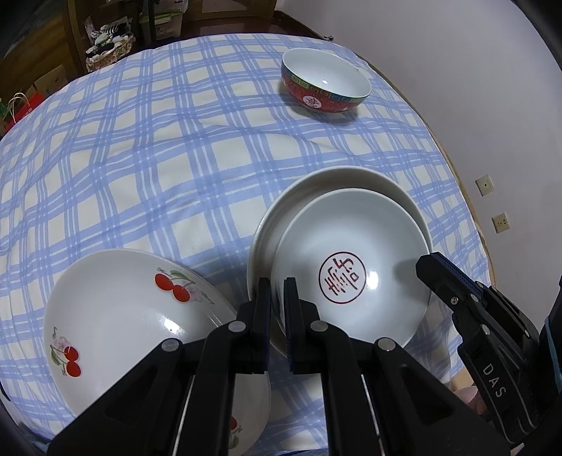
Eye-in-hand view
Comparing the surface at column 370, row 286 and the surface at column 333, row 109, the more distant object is the surface at column 333, row 109.
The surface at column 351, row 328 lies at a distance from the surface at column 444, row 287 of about 8 cm.
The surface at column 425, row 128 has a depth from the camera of 32 cm.
